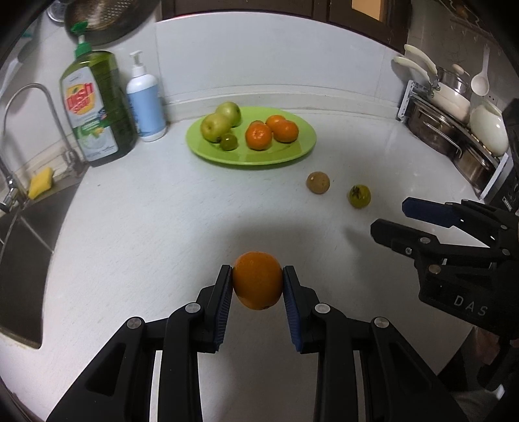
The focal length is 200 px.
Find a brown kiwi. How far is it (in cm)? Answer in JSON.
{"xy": [318, 183], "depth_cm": 23.4}
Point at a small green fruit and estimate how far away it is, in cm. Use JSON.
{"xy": [228, 142], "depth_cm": 27.8}
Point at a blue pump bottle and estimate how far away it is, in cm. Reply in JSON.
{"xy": [146, 104], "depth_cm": 26.9}
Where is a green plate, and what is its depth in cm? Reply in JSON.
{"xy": [292, 152], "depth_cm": 27.4}
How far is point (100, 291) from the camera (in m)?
0.15
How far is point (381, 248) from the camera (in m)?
0.20
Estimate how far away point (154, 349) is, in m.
0.06
